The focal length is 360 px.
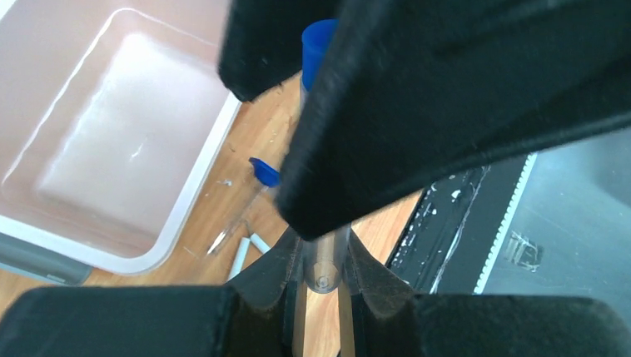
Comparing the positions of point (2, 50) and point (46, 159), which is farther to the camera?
point (46, 159)

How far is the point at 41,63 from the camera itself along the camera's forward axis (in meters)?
0.35

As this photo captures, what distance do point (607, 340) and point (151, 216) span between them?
1.470 ft

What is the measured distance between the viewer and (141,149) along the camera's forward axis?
1.439 ft

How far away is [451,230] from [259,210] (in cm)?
26.3

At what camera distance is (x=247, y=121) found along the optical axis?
0.47 meters

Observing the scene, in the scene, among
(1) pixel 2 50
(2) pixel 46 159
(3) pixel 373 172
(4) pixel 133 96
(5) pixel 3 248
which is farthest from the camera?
(4) pixel 133 96

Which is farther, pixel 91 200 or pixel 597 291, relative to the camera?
pixel 597 291

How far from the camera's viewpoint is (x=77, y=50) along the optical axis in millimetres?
386

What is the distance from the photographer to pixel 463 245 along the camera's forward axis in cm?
48.6

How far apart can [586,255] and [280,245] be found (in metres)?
0.59

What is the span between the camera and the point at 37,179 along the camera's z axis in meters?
0.40

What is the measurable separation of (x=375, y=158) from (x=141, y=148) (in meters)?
0.45

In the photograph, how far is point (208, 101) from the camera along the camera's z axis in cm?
46.8

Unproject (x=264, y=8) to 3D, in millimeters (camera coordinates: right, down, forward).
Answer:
(-11, -37, 80)

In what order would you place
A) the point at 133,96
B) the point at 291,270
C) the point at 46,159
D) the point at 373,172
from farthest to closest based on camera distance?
the point at 133,96 → the point at 46,159 → the point at 291,270 → the point at 373,172

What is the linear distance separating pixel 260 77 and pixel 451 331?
0.247ft

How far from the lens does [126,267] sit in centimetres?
27.5

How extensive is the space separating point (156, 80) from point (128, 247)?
0.22 m

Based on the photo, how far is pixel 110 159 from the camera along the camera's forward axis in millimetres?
429

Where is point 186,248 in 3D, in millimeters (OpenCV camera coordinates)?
(-151, 82, 423)

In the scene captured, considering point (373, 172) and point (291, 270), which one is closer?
point (373, 172)

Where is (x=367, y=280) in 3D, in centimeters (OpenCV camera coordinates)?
(1.3, 2.5, 8.5)
